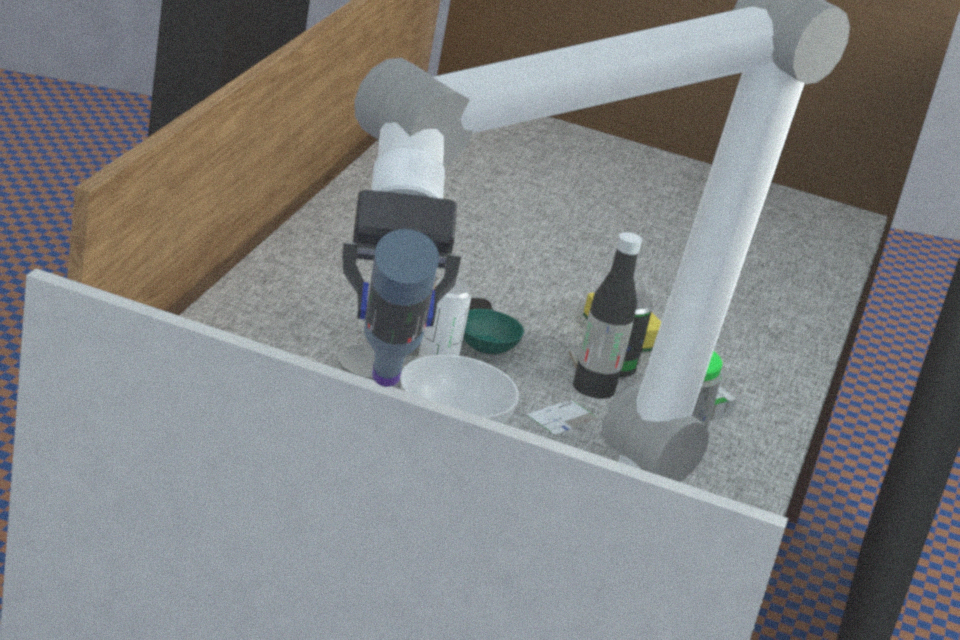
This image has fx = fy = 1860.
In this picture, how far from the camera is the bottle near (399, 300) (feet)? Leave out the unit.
5.7
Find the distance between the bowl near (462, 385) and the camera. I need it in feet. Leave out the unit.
8.0
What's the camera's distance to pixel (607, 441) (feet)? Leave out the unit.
7.4
